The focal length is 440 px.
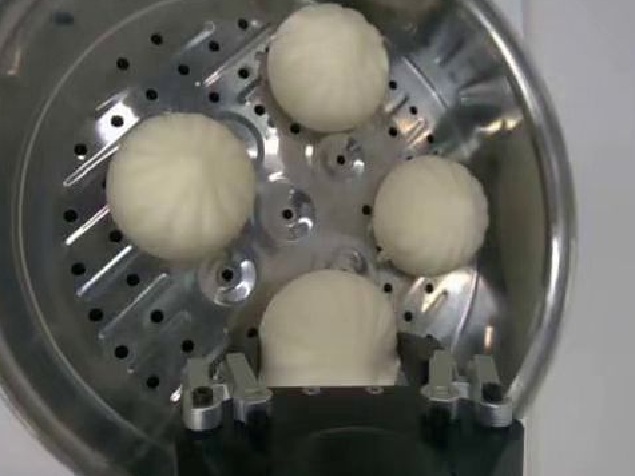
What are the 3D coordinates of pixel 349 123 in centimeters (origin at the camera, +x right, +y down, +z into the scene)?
(1.8, -6.5, 25.5)

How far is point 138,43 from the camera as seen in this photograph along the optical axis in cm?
24.8

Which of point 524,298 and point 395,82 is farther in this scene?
point 395,82

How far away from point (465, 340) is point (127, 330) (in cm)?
19.6

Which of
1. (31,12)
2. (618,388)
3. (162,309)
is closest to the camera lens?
(31,12)

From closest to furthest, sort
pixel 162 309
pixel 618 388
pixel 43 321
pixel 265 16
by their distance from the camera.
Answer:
pixel 43 321 → pixel 162 309 → pixel 265 16 → pixel 618 388

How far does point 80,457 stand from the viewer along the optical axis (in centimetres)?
15.5

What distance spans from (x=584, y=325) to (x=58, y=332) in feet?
1.49

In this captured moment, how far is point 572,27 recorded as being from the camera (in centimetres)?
50.2

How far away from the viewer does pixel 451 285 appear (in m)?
0.28

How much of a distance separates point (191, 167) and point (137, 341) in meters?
0.10

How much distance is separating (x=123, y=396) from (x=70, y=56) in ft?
0.57

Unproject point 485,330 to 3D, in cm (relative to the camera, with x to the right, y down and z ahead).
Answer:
(10.2, 5.6, 26.8)

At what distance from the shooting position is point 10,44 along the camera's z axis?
176mm

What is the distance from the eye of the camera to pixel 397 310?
27.3 cm

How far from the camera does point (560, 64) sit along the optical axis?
1.669 feet

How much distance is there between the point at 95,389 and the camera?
8.39 inches

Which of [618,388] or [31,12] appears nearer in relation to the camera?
[31,12]

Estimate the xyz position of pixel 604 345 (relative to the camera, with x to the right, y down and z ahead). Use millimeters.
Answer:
(269, 101, 413)

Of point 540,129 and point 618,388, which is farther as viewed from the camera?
point 618,388

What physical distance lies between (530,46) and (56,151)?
0.54m

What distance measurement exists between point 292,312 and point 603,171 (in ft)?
1.25

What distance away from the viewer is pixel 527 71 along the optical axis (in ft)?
0.78
